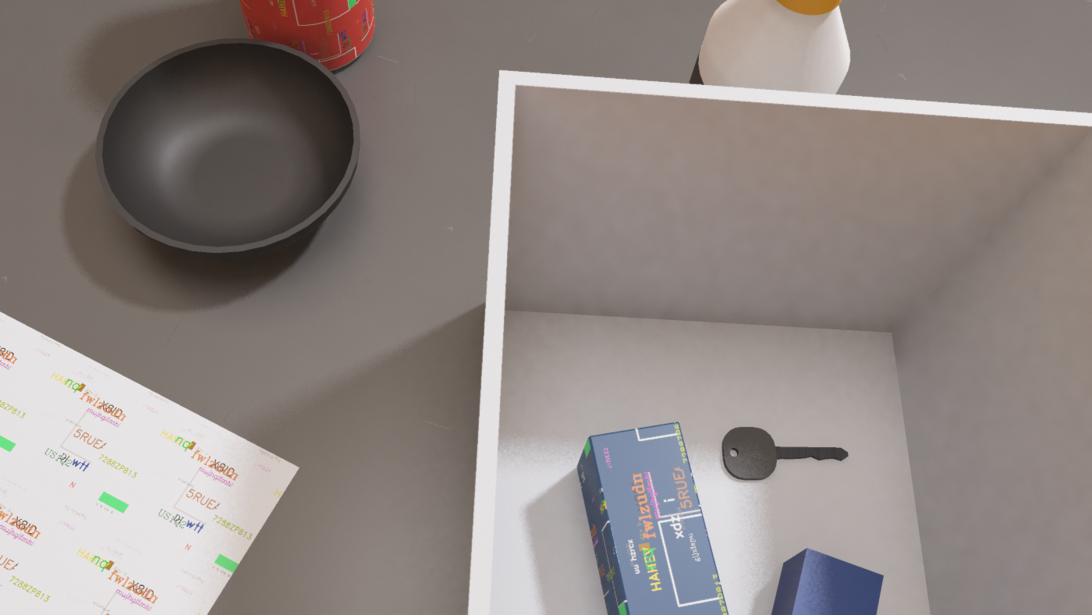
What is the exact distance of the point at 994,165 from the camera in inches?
13.40

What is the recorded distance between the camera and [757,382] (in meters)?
0.45

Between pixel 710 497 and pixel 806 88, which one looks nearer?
pixel 806 88

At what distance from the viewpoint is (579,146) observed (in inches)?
13.24

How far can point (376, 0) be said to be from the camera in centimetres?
53.4

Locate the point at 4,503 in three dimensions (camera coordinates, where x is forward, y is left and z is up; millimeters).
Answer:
(405, 224, -81)

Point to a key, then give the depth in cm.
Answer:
(765, 453), 43.5 cm

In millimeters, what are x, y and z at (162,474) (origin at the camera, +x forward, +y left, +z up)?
(415, 163, -71)

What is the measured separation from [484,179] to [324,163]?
79mm

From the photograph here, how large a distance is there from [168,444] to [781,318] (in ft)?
0.92

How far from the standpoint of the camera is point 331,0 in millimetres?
464

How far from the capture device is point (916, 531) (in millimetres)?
428

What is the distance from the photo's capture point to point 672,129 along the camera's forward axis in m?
0.33

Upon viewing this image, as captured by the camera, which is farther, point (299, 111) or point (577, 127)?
point (299, 111)

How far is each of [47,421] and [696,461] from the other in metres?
0.28

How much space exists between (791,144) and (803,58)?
6.4 cm

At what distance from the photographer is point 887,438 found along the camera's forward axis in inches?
17.56

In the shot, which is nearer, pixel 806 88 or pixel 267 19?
pixel 806 88
